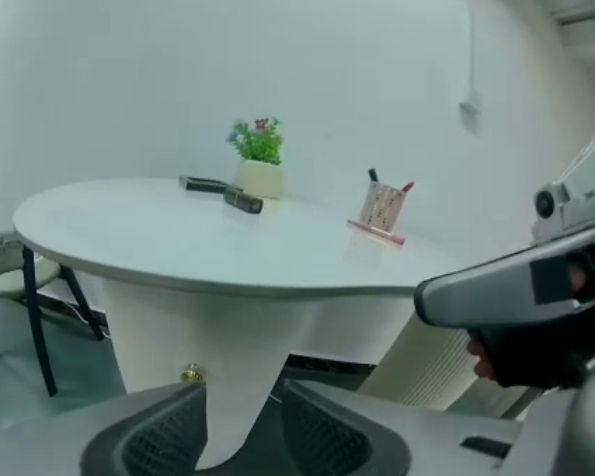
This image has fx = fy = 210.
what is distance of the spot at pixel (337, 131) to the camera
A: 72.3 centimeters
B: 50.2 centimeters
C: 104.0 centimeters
A: 72.3 centimeters

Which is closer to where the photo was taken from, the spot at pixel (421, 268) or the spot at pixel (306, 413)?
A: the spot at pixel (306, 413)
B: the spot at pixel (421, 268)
A: the spot at pixel (306, 413)

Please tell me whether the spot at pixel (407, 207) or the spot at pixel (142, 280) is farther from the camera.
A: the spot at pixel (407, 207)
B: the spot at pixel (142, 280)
A: the spot at pixel (407, 207)

